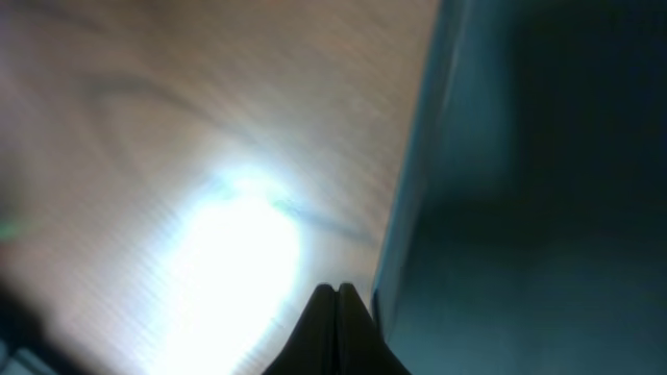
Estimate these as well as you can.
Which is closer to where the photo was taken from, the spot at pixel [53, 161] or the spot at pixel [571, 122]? The spot at pixel [571, 122].
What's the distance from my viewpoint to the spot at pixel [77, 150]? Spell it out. Twenty-three centimetres.
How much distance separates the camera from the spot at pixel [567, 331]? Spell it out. Twenty-one centimetres.
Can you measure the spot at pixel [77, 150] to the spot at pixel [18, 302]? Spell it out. Twelve centimetres.
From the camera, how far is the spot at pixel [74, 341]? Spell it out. Twenty-four centimetres.
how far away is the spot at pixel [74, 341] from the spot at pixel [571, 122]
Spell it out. Thirty-six centimetres.
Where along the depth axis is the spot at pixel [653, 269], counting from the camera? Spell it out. Twenty centimetres.
